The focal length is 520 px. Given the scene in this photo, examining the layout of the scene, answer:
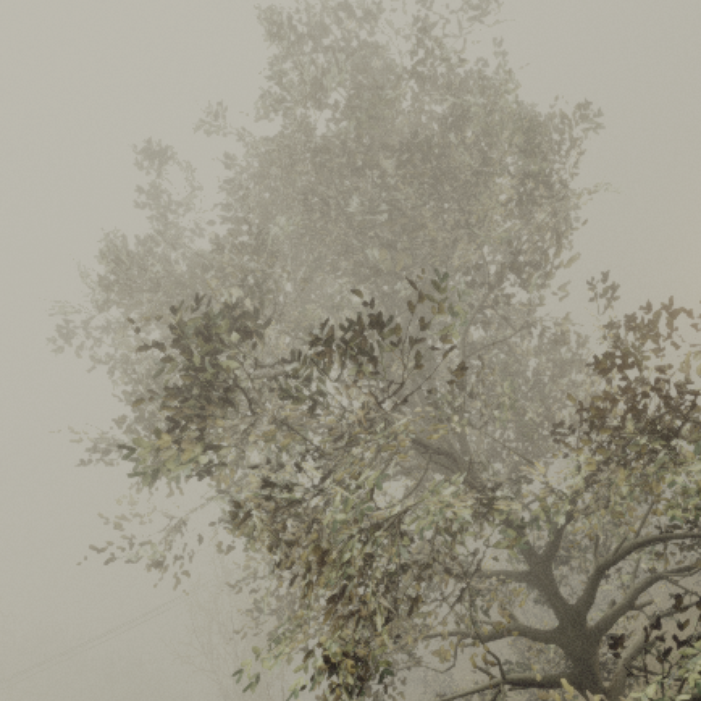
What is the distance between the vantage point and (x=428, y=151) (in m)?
8.38

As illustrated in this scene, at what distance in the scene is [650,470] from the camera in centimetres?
671

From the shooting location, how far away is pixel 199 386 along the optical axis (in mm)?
4882

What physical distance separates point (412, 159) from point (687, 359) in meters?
4.91

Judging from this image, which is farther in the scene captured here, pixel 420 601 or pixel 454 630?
pixel 454 630

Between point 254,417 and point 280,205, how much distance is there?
20.5ft

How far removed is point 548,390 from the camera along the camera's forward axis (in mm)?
12621

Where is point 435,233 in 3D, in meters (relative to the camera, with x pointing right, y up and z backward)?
(1.44, 1.97, -8.51)

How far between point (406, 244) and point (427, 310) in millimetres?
3394

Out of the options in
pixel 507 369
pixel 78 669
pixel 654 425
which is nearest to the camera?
pixel 654 425

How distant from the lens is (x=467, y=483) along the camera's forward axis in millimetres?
8000

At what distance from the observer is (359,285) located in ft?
33.5

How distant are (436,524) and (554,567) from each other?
778cm

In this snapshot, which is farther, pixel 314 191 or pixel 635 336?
pixel 314 191

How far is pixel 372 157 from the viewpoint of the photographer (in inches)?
327

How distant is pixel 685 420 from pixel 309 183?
7478 millimetres

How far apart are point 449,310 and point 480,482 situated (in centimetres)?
480

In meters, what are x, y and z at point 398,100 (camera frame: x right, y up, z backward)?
(0.77, 3.92, -8.02)

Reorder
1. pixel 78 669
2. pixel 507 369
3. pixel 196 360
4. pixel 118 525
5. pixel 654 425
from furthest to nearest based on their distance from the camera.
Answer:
pixel 78 669 → pixel 507 369 → pixel 118 525 → pixel 654 425 → pixel 196 360

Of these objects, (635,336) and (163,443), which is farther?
(635,336)
